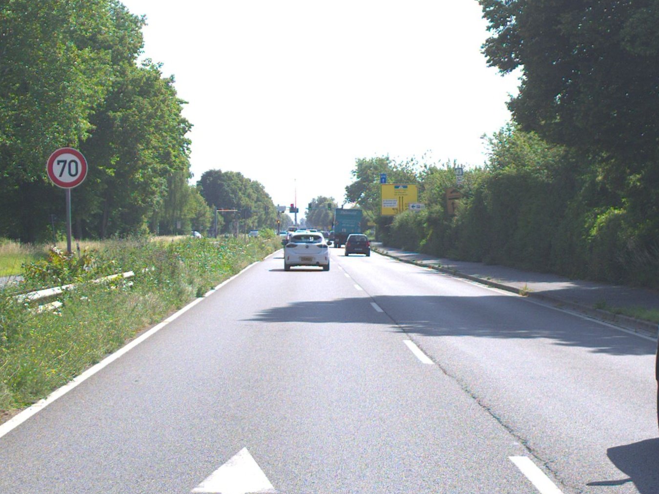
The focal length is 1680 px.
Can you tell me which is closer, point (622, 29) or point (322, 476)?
point (322, 476)

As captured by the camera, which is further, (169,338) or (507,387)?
(169,338)

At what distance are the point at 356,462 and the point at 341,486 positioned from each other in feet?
3.16

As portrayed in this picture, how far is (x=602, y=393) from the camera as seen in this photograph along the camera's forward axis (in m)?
16.0

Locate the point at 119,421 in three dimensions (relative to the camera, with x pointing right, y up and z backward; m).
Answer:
(-1.70, -1.41, -13.64)

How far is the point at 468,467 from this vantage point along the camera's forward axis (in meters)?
11.1

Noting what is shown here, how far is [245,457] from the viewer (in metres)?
11.4

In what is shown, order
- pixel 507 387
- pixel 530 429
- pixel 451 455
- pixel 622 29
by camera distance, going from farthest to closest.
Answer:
1. pixel 622 29
2. pixel 507 387
3. pixel 530 429
4. pixel 451 455

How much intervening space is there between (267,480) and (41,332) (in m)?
6.39

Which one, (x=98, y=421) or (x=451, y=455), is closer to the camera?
(x=451, y=455)

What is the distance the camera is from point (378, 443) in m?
12.2

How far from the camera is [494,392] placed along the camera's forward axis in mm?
16009

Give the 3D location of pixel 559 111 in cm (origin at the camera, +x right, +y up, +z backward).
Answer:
(558, 325, -4071)

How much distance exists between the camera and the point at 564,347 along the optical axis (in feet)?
74.2

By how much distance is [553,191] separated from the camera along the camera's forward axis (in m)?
61.4

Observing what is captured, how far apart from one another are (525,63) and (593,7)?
94.2 inches

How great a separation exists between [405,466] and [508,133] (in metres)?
57.8

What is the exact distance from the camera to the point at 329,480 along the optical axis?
10390 mm

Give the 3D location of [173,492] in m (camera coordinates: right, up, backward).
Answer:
(-0.92, -1.44, -9.95)

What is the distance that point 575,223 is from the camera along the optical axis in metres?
54.5

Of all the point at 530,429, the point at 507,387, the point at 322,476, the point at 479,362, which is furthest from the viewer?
the point at 479,362

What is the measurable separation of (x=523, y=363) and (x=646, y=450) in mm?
7725

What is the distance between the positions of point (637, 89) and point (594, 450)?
2830 centimetres
